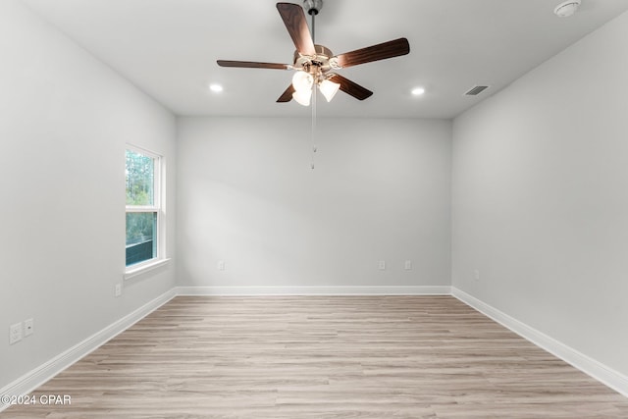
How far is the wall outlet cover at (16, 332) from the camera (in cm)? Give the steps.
Edge pixels: (15, 323), (15, 342)
Real size ≈ 12.1 cm
Apparent size = 342 − 323 = 19 px
Focal length ≈ 310 px
Depth = focal length × real size / apparent size = 310 × 12.1 / 19 = 197.4 cm
